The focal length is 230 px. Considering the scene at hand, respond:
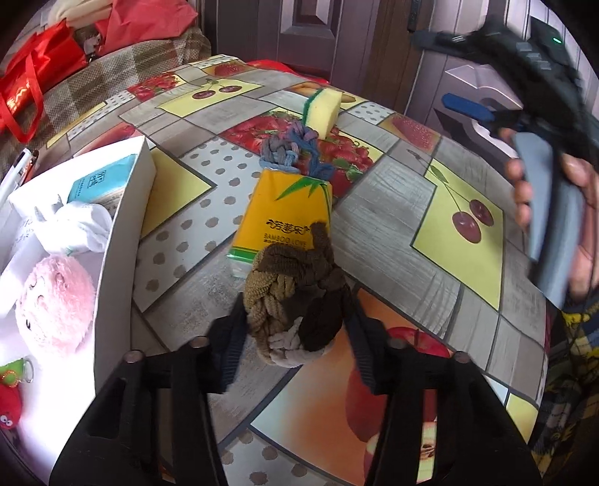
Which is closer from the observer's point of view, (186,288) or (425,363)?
(425,363)

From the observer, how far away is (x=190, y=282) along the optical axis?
127 mm

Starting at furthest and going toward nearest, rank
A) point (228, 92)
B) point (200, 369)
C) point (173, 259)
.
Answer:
point (228, 92) → point (173, 259) → point (200, 369)

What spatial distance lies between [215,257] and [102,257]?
0.299ft

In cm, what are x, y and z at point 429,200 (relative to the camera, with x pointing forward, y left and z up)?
(19.3, -12.8, 4.2)

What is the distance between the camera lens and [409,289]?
138mm

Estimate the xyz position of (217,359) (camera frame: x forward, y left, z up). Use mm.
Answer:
(71, 28, -40)

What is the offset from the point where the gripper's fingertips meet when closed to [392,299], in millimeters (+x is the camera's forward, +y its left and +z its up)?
(2, -60, 1)

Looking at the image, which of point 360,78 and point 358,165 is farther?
point 360,78

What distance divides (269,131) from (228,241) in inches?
5.88

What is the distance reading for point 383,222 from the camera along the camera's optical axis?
6.68 inches

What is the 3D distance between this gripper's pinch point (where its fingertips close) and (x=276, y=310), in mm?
38

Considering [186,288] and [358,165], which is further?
[358,165]

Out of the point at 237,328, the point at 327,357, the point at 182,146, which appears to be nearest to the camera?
the point at 237,328

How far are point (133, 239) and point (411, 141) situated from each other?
31.6cm

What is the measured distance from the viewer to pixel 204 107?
26.3 cm

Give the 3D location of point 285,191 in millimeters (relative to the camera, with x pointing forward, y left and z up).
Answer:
(137, 7, 32)

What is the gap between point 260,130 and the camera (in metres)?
0.23

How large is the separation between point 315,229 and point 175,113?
11.20 inches

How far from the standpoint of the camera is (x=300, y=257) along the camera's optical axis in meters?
0.10

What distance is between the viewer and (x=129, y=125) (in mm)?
237

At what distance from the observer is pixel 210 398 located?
0.298 ft

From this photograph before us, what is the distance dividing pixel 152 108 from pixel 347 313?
39.4cm

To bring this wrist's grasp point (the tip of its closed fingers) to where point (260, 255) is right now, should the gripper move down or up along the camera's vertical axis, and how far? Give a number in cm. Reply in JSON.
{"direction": "up", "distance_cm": 3.0}

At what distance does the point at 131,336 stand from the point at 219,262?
0.244 ft

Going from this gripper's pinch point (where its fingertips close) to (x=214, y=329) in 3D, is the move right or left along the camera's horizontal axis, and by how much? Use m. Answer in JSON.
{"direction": "left", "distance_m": 0.033}

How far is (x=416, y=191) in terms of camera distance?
0.647 feet
